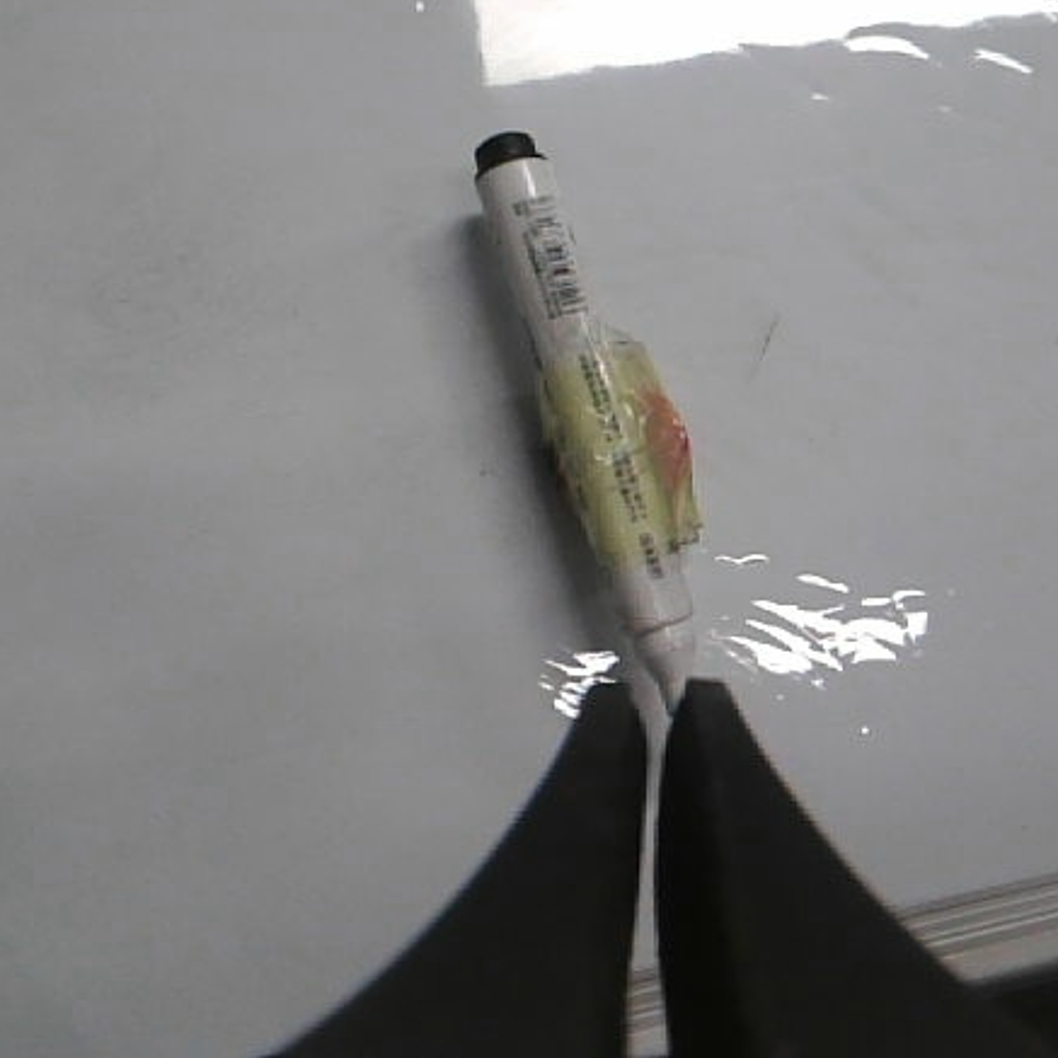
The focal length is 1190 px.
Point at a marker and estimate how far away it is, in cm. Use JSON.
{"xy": [608, 415], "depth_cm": 24.0}
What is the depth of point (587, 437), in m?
0.24
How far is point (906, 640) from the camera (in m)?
0.27
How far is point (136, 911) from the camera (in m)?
0.23
